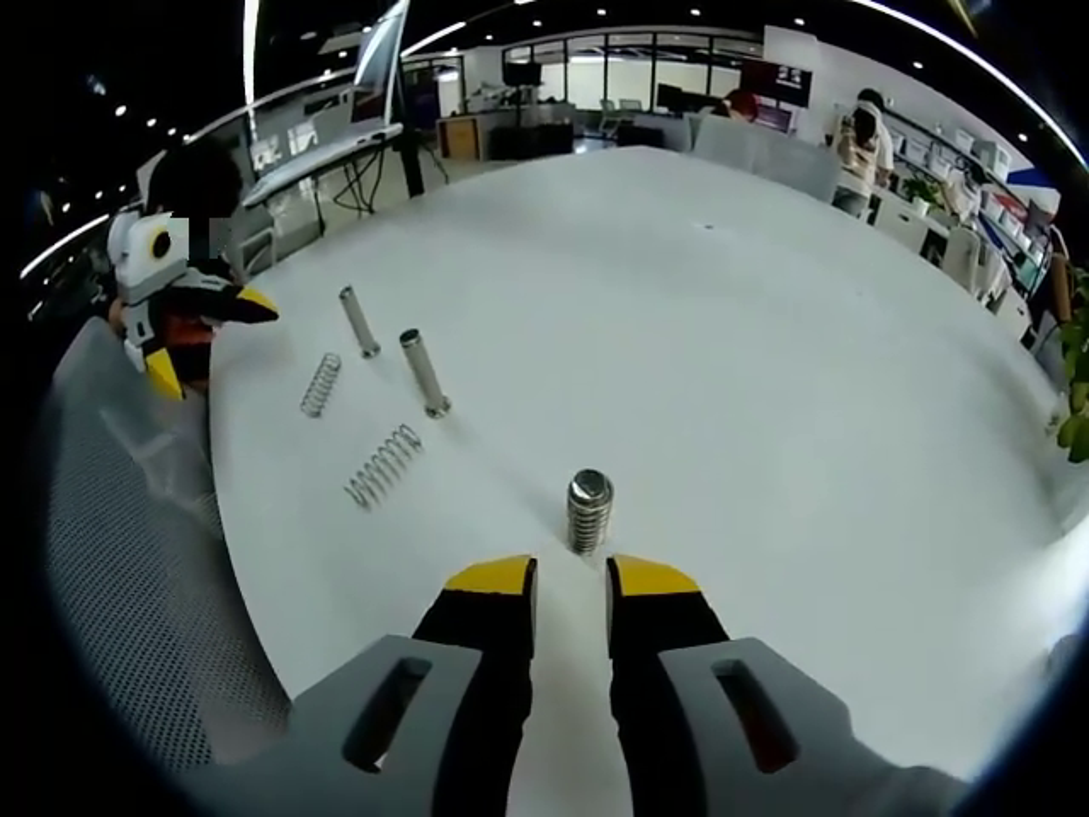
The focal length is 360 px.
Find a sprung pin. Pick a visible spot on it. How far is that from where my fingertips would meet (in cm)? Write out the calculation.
Where the fingertips would meet: at (569, 567), depth ≈ 12.5 cm
Sprung pin: at (591, 504), depth ≈ 11.8 cm
Ahead = object depth - fingertip depth = 11.8 - 12.5 = -0.7 cm
Right of the fingertips ≈ 0.7 cm
Down from the fingertips ≈ -2.7 cm
Distance = √(ahead² + right² + down²) = √((-0.7)² + 0.7² + (-2.7)²) = 2.9 cm
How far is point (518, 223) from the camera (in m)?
0.415
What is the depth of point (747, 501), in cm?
16.4
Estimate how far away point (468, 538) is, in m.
0.158
